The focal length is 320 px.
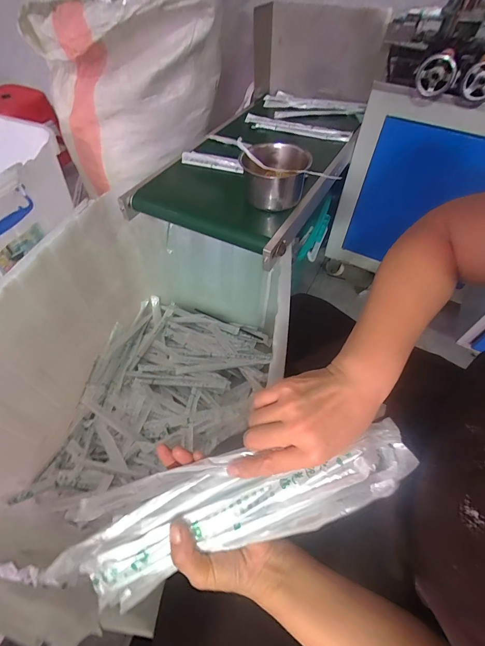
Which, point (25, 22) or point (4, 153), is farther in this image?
point (4, 153)

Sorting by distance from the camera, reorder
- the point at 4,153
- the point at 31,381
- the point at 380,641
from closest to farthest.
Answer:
the point at 380,641 < the point at 31,381 < the point at 4,153

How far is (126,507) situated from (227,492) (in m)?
0.14

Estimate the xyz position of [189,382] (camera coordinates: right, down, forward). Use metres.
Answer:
(-0.138, 0.155, 0.830)

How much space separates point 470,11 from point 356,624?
0.94m

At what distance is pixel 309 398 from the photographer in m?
0.26

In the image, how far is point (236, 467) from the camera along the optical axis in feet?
0.91

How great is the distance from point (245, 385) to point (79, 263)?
1.668 feet

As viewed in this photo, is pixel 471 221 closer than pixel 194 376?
Yes

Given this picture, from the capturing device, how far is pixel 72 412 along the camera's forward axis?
0.77 metres

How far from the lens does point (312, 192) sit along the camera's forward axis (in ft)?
1.89

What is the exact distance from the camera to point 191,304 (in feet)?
3.31

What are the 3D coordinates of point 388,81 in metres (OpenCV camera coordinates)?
(0.314, -0.520, 0.681)

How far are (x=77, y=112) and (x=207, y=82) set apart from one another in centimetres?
38.0

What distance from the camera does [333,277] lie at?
1149 mm

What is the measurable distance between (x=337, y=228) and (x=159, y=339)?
640 mm

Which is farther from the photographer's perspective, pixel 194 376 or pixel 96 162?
pixel 96 162

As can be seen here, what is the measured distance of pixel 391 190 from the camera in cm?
85.0

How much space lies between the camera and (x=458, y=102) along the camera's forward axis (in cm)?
63.8

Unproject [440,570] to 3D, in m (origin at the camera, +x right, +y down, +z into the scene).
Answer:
(0.129, 0.161, 0.206)

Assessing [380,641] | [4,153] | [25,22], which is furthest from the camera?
[4,153]

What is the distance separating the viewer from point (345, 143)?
0.79 meters

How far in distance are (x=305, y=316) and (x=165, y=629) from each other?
0.45m
